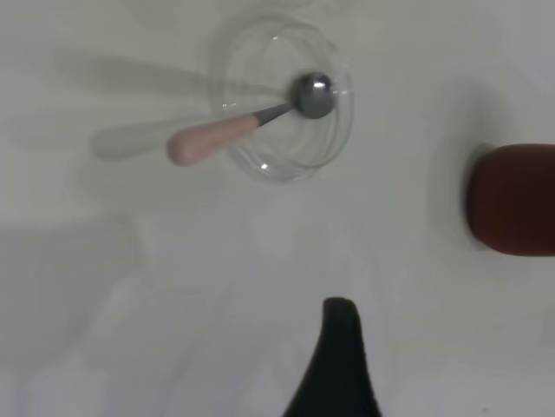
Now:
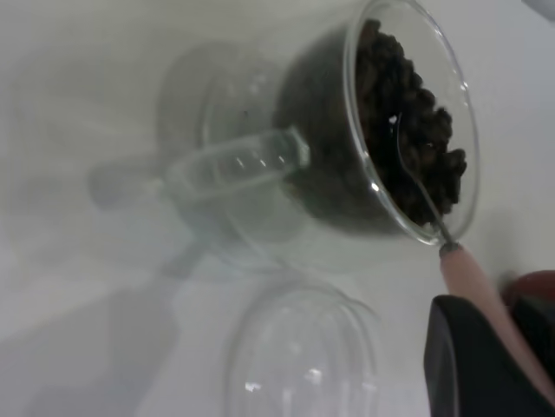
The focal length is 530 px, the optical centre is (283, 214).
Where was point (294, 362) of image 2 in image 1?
[273, 83]
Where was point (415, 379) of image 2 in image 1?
[374, 167]
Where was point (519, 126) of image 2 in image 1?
[540, 36]
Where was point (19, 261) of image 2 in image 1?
out of view
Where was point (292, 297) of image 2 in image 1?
[283, 35]
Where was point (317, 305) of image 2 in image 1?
[303, 55]
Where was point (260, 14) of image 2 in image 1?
out of view
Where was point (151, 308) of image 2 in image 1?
out of view
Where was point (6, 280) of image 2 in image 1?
out of view
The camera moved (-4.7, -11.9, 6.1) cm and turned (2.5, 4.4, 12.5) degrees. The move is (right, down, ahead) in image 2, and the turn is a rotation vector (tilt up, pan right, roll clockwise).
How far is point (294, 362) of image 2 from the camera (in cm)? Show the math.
Same point in image 1: (273, 83)
Lens distortion: small
With the camera's turn undone = (273, 83) rotated by (-2.5, -4.4, -12.5) degrees = (207, 116)
Shift in y = 116 - 362 = -246 px
Pixels from centre = 116 - 214 = -98 px
Depth = (focal length * move down - pixels from centre * move ahead) / shift = (530 * (-11.9) - (-98) * 6.1) / (-246) = (-6307 - (-597.8)) / (-246) = -5709.2 / (-246) = 23.2 cm
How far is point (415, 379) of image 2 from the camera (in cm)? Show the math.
Same point in image 1: (374, 167)
Lens distortion: small
With the camera's turn undone = (374, 167) rotated by (-2.5, -4.4, -12.5) degrees = (323, 176)
Shift in y = 176 - 379 = -203 px
Pixels from centre = 176 - 214 = -38 px
Depth = (focal length * move down - pixels from centre * move ahead) / shift = (530 * (-11.9) - (-38) * 6.1) / (-203) = (-6307 - (-231.8)) / (-203) = -6075.2 / (-203) = 29.9 cm
